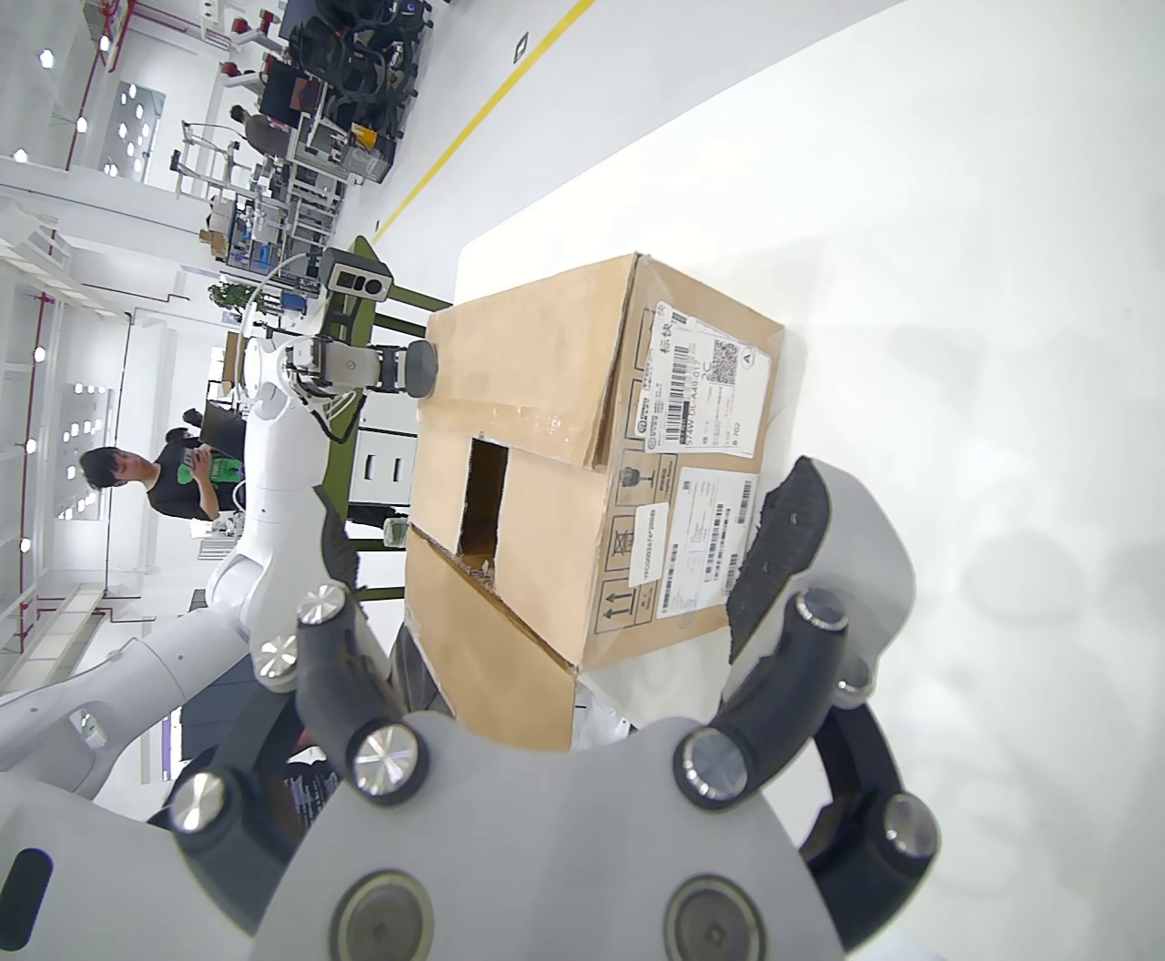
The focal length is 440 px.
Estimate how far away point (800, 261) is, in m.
0.32
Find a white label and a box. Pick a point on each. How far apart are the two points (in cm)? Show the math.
White label: at (714, 501), depth ≈ 29.3 cm
Box: at (596, 411), depth ≈ 23.6 cm
Offset across the image ≈ 10.0 cm
Depth offset = 29.3 - 23.6 = 5.7 cm
Distance = √(offset across the image² + depth offset²) = √(10.0² + 5.7²) = 11.5 cm
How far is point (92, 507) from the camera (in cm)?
461.7
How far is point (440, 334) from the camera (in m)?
0.42
